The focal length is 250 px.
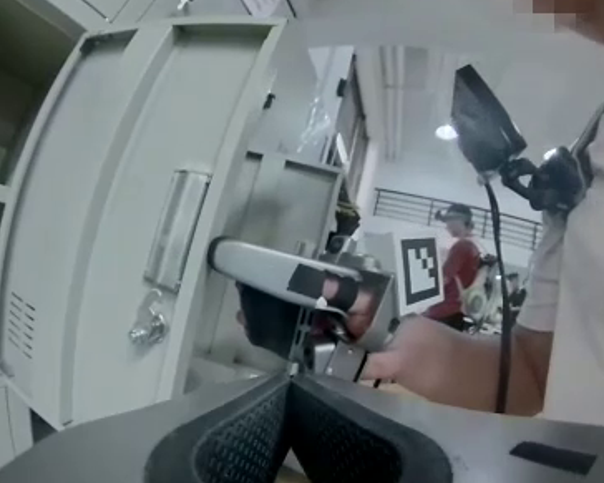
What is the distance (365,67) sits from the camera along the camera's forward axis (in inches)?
157.59

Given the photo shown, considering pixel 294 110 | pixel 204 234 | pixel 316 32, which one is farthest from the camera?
pixel 316 32

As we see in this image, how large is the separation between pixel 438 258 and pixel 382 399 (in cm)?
16.3

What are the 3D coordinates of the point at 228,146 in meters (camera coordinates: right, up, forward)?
(-0.052, 0.069, 0.170)

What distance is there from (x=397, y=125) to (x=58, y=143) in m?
6.378

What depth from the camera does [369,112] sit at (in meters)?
5.136

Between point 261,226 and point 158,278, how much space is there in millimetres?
313

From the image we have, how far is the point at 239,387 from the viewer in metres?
0.089

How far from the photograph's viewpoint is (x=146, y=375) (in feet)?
0.527

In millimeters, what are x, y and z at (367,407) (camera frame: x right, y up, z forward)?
(24, -58, 77)

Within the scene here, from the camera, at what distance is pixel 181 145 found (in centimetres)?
18.3

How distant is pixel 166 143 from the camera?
0.606ft

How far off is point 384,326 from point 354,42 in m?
1.867

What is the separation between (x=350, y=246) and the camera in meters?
0.234

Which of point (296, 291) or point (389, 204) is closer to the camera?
point (296, 291)

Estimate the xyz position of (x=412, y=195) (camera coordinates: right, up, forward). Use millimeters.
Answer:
(2811, 1193, 6145)

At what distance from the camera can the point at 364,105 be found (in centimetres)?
497.6

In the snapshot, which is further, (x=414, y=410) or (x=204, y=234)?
(x=204, y=234)

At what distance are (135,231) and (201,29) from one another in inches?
8.08

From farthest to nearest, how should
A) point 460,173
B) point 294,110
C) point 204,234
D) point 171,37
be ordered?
point 460,173 → point 294,110 → point 171,37 → point 204,234

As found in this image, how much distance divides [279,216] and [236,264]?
12.85 inches

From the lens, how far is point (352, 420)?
6.8cm
